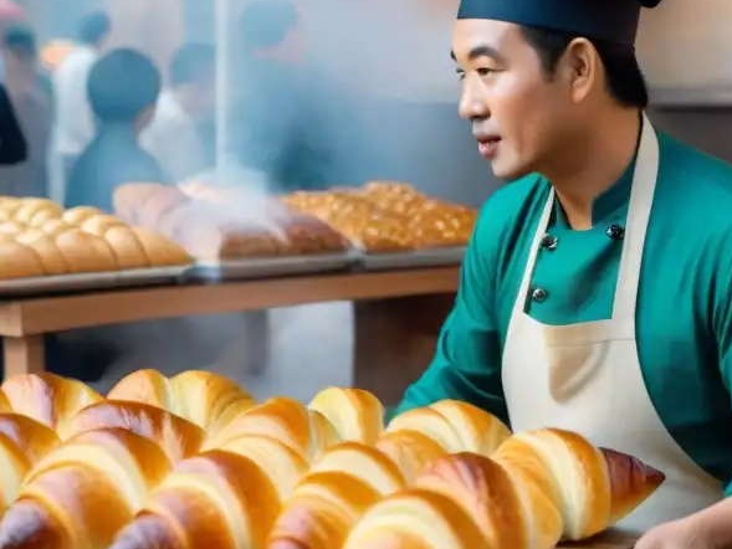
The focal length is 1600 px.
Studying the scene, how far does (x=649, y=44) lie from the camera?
5276mm

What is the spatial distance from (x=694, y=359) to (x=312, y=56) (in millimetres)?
4380

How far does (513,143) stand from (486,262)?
315 mm

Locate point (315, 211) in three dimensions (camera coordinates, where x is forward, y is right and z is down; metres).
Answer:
(5.07, -0.16, -0.20)

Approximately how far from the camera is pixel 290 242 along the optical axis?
461cm

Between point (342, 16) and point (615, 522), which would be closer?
point (615, 522)

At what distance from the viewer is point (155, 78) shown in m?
5.28

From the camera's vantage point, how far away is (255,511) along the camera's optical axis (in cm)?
151

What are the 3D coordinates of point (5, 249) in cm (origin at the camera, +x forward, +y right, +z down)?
(406, -90, -6)

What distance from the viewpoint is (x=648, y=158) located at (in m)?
2.01

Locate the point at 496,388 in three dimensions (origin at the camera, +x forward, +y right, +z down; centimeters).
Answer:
(219, 18, 16)

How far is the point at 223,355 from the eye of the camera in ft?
18.8

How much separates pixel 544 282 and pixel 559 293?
0.03 metres

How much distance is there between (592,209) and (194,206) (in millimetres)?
2944

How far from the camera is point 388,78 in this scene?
5938 millimetres

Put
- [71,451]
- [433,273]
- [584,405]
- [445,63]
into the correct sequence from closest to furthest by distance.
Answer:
[71,451], [584,405], [433,273], [445,63]

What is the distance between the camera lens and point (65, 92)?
8.38 meters

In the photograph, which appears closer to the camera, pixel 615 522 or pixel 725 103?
pixel 615 522

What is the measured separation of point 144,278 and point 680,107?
193cm

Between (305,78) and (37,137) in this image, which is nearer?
(305,78)

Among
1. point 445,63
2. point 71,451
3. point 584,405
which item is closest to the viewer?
point 71,451

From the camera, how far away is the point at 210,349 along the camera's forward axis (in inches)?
221

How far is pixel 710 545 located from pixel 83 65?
7.19 metres
